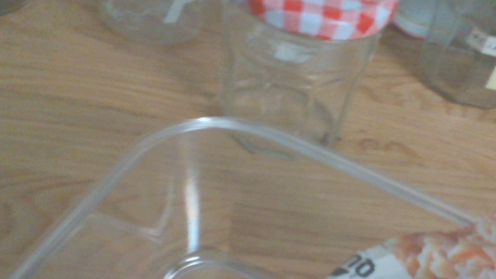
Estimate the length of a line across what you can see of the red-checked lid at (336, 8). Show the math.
Physical size ≈ 7.4 cm
Edge pixels: (245, 8), (395, 8)
Size in the image = 395 - 245 = 150 px
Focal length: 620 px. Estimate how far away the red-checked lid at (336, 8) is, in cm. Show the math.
Distance from the camera = focal length · physical size / size in the image = 620 · 7.4 / 150 = 30.6 cm
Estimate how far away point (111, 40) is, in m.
0.402
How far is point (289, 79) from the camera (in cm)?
32.0
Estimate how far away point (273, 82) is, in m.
0.324
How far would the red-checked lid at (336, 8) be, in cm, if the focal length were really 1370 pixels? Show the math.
Distance from the camera = focal length · physical size / size in the image = 1370 · 7.4 / 150 = 67.6 cm
